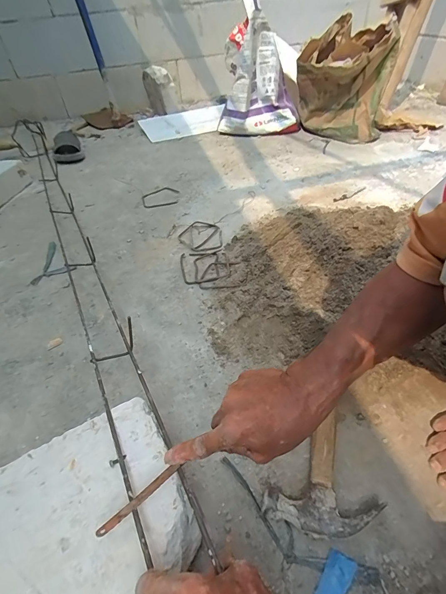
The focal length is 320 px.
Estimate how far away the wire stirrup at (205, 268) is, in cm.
69.3
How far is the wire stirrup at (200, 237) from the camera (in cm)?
77.7
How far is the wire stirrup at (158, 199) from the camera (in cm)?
94.9
